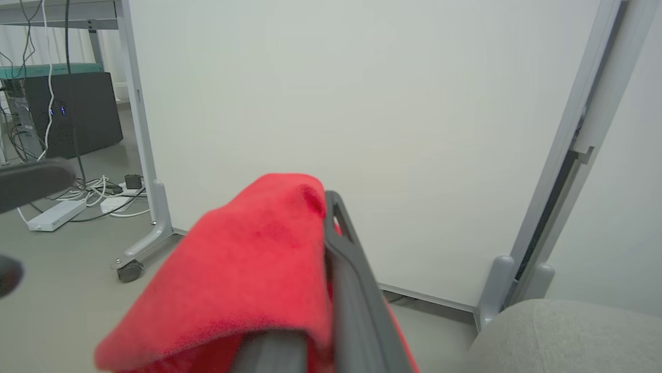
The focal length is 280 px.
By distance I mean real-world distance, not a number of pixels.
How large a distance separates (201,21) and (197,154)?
0.329 meters

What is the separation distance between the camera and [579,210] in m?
0.545

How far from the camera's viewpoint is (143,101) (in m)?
0.745

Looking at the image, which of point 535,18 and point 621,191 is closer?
point 535,18

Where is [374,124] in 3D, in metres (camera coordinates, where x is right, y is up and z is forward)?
(0.089, 0.130, 0.594)

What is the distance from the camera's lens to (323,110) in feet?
2.013

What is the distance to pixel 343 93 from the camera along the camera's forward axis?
23.13 inches

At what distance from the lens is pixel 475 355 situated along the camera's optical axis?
41.2 cm

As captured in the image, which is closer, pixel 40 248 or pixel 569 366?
pixel 569 366

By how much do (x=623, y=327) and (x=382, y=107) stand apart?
481 millimetres

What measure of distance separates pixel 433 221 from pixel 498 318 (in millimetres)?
257

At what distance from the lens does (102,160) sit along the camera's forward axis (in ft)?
5.343

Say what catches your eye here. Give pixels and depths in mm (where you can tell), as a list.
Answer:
- dark computer case (70, 115): 1504 mm
- clothing (245, 256)

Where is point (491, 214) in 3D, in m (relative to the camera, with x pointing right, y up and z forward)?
(0.337, -0.058, 0.597)

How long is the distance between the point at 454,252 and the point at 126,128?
100.10 inches

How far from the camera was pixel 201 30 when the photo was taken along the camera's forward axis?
2.037ft

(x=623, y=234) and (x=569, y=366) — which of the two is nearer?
(x=569, y=366)

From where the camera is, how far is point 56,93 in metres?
1.392
